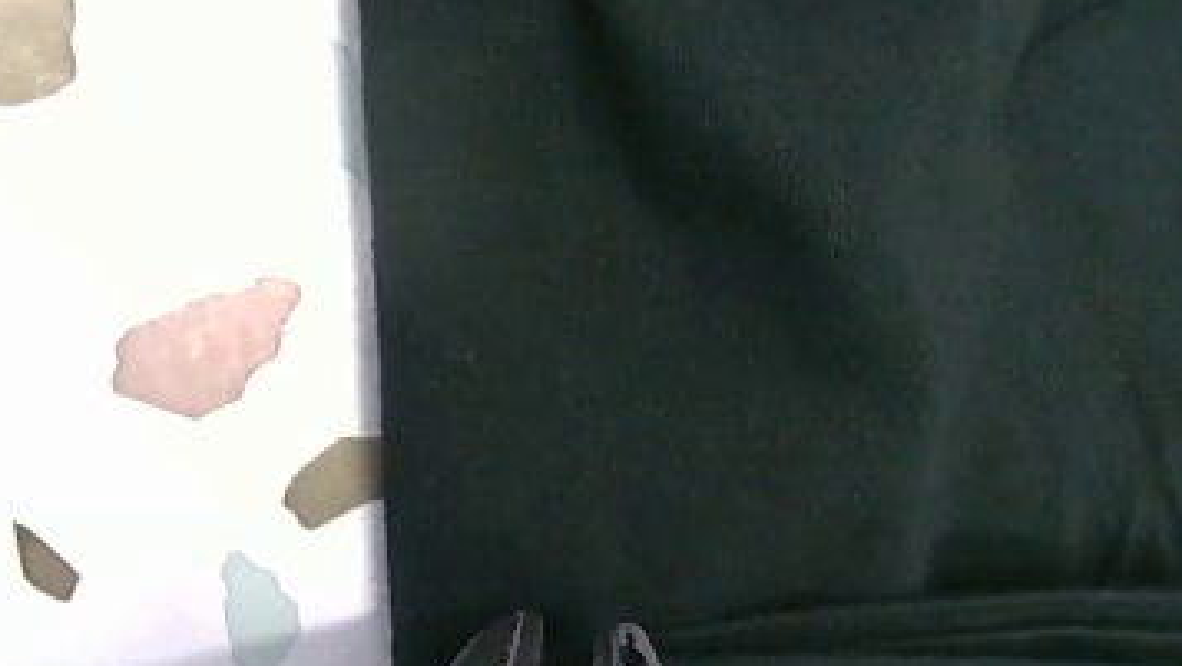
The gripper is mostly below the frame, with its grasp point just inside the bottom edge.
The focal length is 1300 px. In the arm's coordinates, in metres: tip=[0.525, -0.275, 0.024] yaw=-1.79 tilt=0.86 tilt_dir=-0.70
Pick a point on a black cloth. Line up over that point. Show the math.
Black cloth: at (971, 77)
Where the gripper would land: (544, 629)
Error right in the picture ≈ 0.048 m
Error up in the picture ≈ 0.066 m
Picture right, in the arm's axes = (cos(yaw), sin(yaw)) = (cos(-1.79), sin(-1.79)) = (-0.217, -0.976)
Picture up, in the arm's axes = (-sin(yaw), cos(yaw)) = (0.976, -0.217)
Move = error right × picture right + error up × picture up = 0.048 × (-0.217, -0.976) + 0.066 × (0.976, -0.217) = (0.054, -0.061) m
Target = tip + move = (0.525, -0.275) + (0.054, -0.061) = (0.579, -0.336) m
Distance to move = √(0.054² + (-0.061)²) = 0.081 m
Lined up before moving (within 0.02 m)? 0.081 ≥ 0.02, so no
